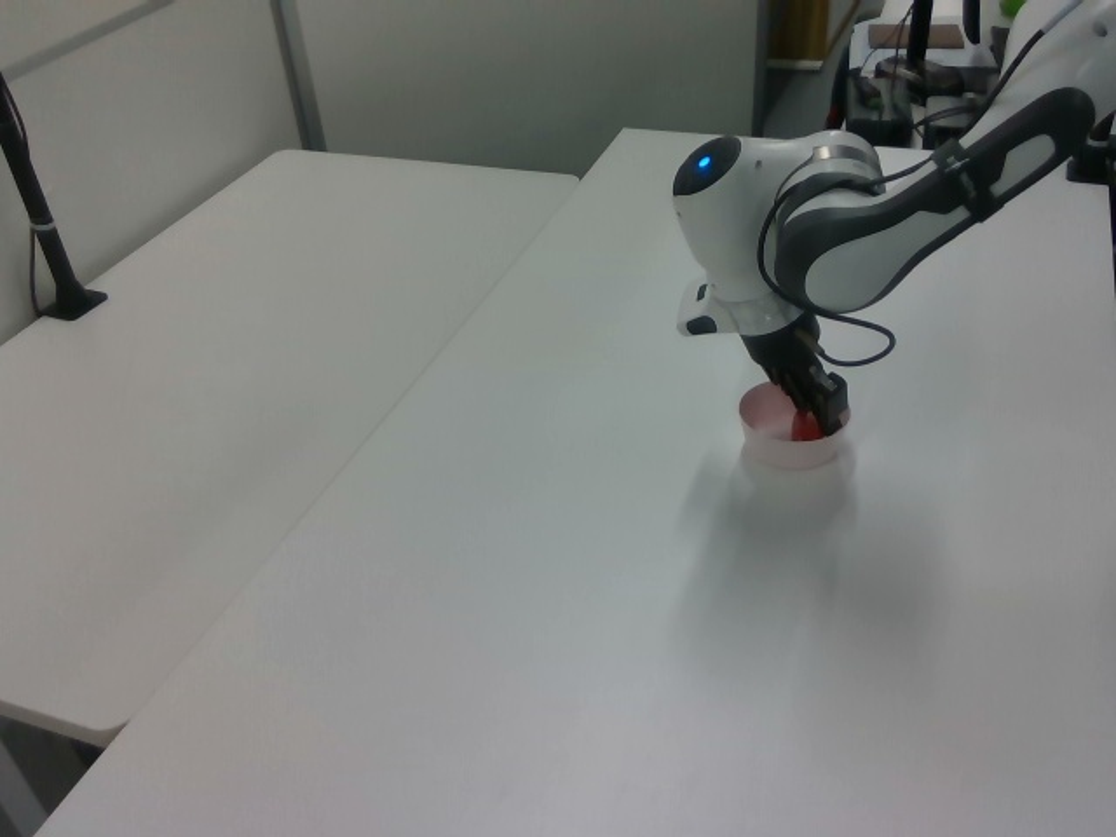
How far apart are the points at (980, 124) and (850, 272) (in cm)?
14.4
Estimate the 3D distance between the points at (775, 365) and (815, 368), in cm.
4.2
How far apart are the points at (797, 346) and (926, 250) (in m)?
0.206
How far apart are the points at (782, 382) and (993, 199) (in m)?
0.343
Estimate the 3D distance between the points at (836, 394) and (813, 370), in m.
0.033
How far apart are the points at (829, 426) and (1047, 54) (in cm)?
43.5
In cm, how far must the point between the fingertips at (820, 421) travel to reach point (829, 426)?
4.2
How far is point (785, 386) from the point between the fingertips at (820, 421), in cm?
6.2
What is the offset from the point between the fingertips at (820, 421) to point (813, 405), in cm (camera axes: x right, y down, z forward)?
-2.2, -1.6, -6.1
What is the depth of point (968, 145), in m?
0.802
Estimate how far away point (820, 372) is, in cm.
105.3
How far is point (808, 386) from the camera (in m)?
1.071
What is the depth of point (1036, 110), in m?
0.777
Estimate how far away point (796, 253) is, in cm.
85.6
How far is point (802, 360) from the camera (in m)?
1.042
